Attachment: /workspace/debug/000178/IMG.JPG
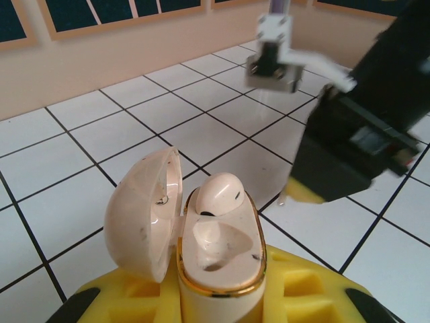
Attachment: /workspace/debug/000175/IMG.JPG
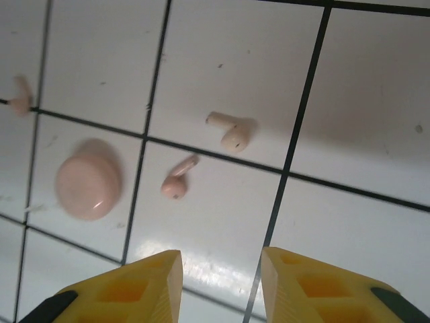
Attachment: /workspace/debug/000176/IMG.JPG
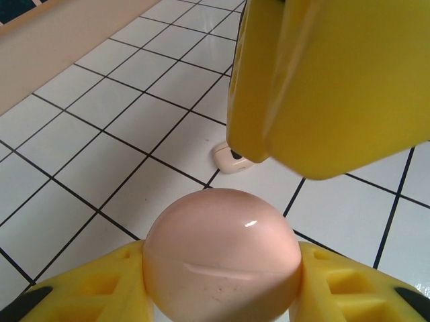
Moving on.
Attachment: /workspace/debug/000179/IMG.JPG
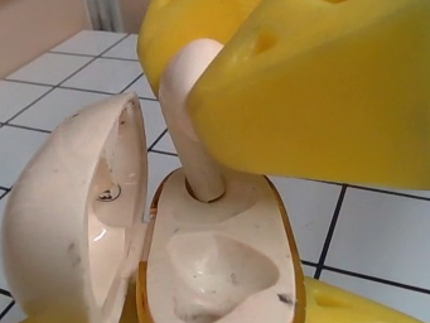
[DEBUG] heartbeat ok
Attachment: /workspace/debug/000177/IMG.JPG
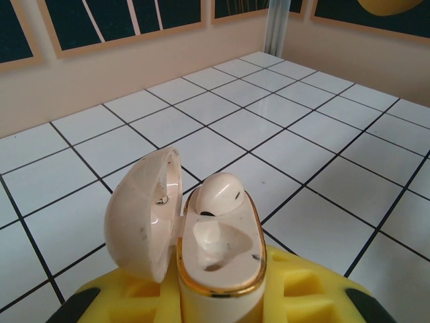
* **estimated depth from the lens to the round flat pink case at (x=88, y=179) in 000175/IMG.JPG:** 18 centimeters.
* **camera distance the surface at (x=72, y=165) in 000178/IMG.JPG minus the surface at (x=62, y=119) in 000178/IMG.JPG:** -8 centimeters.
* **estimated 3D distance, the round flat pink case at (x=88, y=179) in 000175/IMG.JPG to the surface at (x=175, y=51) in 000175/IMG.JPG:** 11 centimeters.
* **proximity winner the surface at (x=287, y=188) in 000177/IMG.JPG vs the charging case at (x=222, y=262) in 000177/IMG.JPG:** The charging case at (x=222, y=262) in 000177/IMG.JPG.
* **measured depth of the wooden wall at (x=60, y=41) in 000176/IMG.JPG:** 50 centimeters.
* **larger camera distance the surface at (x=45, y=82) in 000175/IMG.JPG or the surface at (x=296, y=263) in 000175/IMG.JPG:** The surface at (x=45, y=82) in 000175/IMG.JPG.
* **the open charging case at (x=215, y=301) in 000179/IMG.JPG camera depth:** 7 centimeters.
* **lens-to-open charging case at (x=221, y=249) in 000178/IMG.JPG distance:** 7 centimeters.
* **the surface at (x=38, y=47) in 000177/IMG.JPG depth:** 41 centimeters.
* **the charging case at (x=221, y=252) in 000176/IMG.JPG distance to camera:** 7 centimeters.
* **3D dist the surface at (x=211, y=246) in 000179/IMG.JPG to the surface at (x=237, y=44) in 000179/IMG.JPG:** 3 centimeters.
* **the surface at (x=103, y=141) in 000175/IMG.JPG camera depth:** 20 centimeters.
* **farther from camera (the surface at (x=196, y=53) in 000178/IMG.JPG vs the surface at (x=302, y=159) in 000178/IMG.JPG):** The surface at (x=196, y=53) in 000178/IMG.JPG.
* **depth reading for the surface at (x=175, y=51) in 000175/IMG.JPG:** 18 centimeters.
